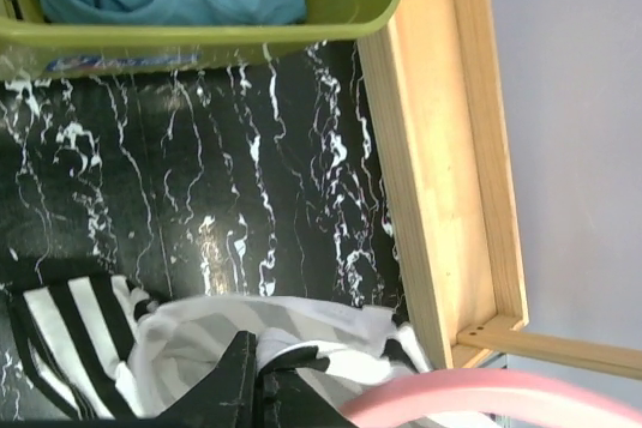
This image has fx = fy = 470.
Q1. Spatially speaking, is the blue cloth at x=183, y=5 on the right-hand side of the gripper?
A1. No.

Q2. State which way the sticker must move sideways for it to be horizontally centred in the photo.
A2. Right.

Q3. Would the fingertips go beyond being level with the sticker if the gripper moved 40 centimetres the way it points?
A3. Yes.

